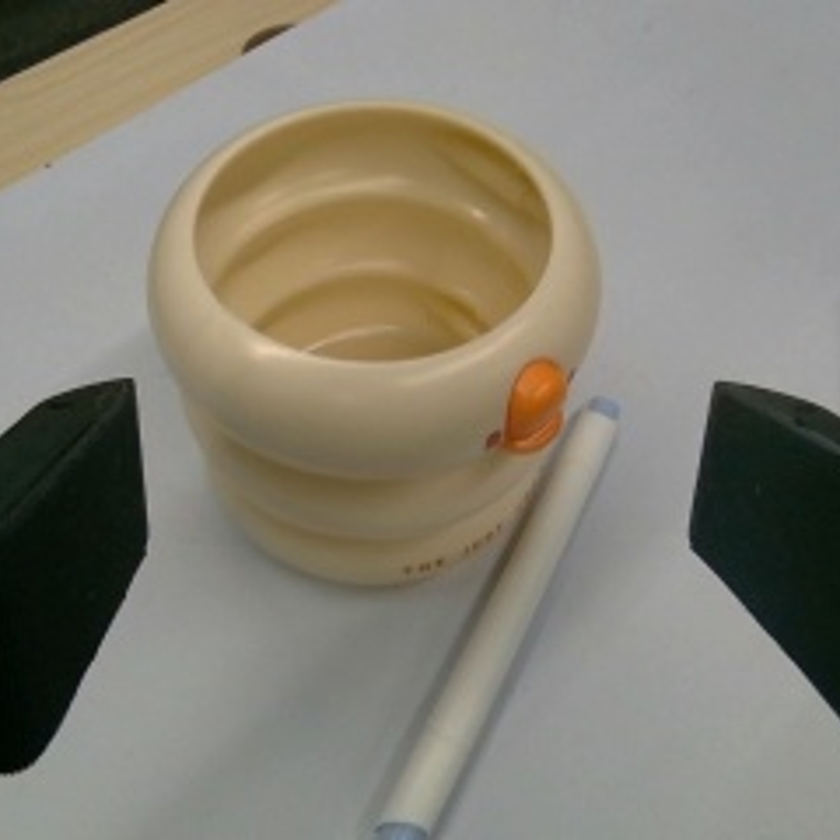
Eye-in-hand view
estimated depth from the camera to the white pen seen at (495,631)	21.1 centimeters
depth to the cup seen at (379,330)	22.6 centimeters
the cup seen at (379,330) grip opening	8.8 centimeters
